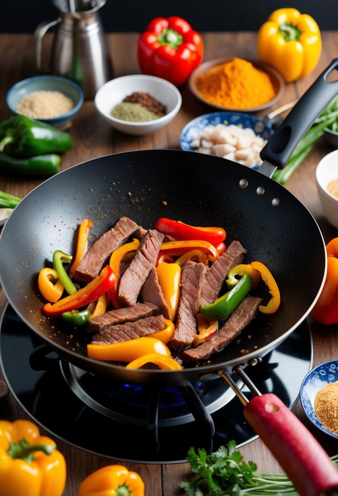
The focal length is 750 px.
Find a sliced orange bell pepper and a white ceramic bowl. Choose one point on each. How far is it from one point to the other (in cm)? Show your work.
Sliced orange bell pepper: pixel (127, 349), depth ≈ 75.0 cm
White ceramic bowl: pixel (144, 86), depth ≈ 109.1 cm
Difference across the image ≈ 33.5 cm
Depth difference = 109.1 - 75.0 = 34.1 cm
Distance = sqrt(difference across the image^2 + depth difference^2) = sqrt(33.5^2 + 34.1^2) = 47.8 cm
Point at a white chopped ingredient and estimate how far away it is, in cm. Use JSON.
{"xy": [230, 143], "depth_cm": 98.6}
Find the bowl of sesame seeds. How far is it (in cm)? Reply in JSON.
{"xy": [46, 100], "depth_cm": 104.1}
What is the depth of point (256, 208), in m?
0.87
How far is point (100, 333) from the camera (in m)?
0.78
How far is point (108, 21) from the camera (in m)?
1.26
